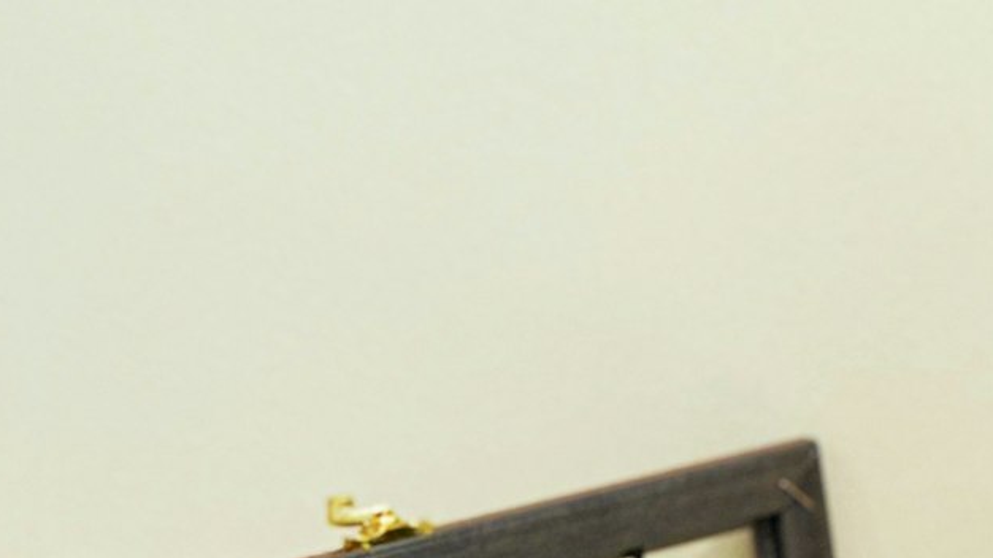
- For this image, determine the depth of the point at column 616, row 287. Use inches. Digits only.
= 43
- Camera distance of the gold metal latch at pixel column 371, row 523? Use inches. Digits only.
= 39
- How far away from the viewer does the point at column 679, row 221 sit? Use inches. Digits only.
= 43
- Estimate how far from the lens the point at column 717, row 70 is. Use inches. Digits only.
= 43
- Compute the norm of the vector from the gold metal latch at pixel column 371, row 523 to the point at column 717, row 70. Use inches. Digits only.
= 7
- If you measured straight from the point at column 616, row 287 to the point at column 679, row 221 with a ruler, what would you get? Use inches. Digits only.
= 1
- the point at column 562, row 474 further than 18 inches from cam
Answer yes or no.
= yes
